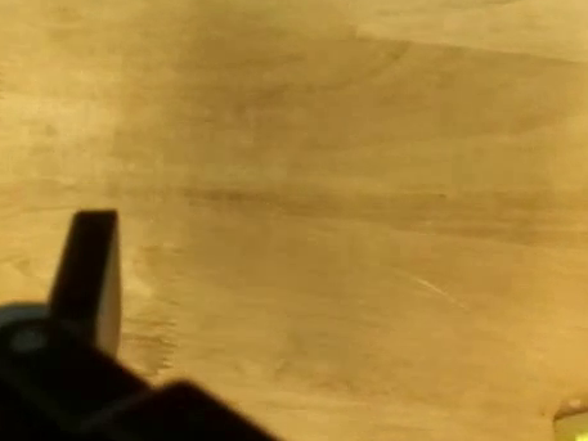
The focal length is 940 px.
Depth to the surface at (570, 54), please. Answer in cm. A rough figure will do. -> The camera is 38 cm from the surface at (570, 54).
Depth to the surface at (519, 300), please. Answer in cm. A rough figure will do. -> The camera is 40 cm from the surface at (519, 300).
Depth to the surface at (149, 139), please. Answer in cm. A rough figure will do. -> The camera is 38 cm from the surface at (149, 139).
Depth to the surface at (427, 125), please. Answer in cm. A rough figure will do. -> The camera is 39 cm from the surface at (427, 125).
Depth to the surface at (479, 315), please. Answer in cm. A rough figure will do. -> The camera is 40 cm from the surface at (479, 315).
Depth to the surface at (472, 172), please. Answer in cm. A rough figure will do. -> The camera is 39 cm from the surface at (472, 172).
